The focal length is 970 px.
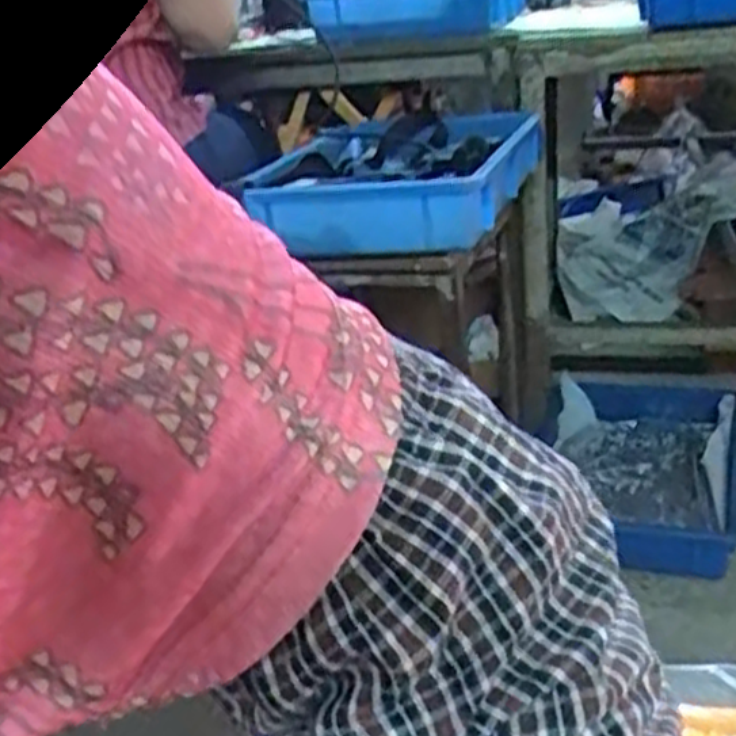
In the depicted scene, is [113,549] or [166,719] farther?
[166,719]

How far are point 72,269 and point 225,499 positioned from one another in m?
0.06

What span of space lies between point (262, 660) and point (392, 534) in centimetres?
4.3

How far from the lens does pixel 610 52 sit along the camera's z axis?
4.103 ft

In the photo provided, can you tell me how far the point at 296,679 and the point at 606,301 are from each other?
1.81m

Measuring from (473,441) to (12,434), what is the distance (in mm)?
115

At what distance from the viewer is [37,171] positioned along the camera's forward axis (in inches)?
6.82

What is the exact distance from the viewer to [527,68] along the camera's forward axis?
1349 mm

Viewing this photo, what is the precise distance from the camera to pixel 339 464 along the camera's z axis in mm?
223

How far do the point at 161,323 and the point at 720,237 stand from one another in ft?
6.18

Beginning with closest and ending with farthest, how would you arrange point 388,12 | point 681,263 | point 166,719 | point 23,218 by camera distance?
point 23,218 → point 166,719 → point 388,12 → point 681,263

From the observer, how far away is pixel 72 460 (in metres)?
0.19

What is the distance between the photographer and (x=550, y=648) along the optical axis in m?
0.25

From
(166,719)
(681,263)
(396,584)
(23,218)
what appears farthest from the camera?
(681,263)

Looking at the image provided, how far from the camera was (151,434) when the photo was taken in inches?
7.73

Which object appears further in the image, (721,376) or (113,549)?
(721,376)

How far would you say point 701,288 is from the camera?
1816 mm

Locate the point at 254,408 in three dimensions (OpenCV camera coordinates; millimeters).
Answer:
(-24, 9, 208)

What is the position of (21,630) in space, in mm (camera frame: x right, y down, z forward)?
(-71, 54, 199)

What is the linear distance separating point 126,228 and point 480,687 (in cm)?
13.7

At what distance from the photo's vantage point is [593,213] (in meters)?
2.37

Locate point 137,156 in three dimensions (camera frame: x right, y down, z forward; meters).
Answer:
(-0.045, -0.042, 0.192)

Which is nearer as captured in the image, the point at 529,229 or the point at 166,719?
the point at 166,719
